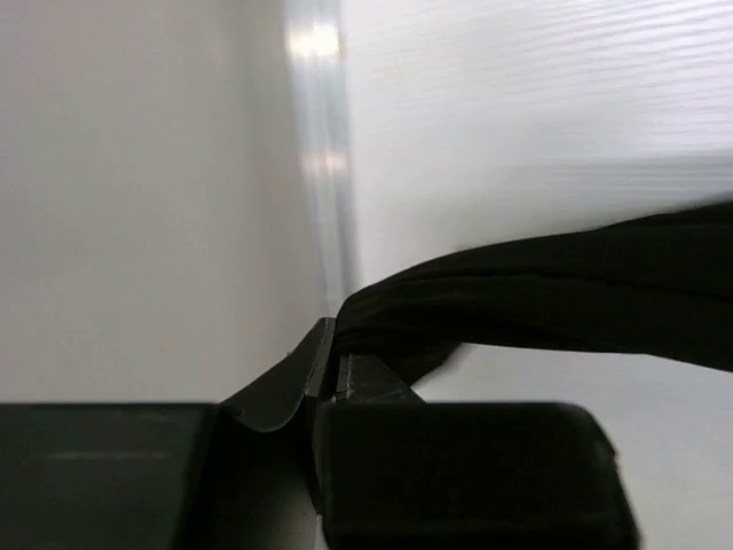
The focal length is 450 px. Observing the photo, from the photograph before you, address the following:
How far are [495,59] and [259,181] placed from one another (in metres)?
0.18

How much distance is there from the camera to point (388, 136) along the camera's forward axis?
28.2cm

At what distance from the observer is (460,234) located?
280 millimetres

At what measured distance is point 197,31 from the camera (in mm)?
268

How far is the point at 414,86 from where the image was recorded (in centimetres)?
26.4

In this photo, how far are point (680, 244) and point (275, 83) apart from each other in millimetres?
260

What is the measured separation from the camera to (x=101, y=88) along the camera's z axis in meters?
0.22

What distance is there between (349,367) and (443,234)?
20.0cm

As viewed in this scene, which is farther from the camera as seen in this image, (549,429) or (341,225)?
(341,225)

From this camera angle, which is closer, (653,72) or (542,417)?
(542,417)

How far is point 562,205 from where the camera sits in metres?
0.25

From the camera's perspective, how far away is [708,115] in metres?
0.21

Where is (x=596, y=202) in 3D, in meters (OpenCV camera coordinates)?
(0.128, -0.041, 0.240)

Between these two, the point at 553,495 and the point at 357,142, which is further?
the point at 357,142

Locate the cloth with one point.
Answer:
(481, 309)

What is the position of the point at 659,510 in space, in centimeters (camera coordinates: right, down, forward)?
(18.9, 14.5, 27.8)

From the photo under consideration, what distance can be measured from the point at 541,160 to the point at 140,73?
0.22 m

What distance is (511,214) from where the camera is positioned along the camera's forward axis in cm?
26.3
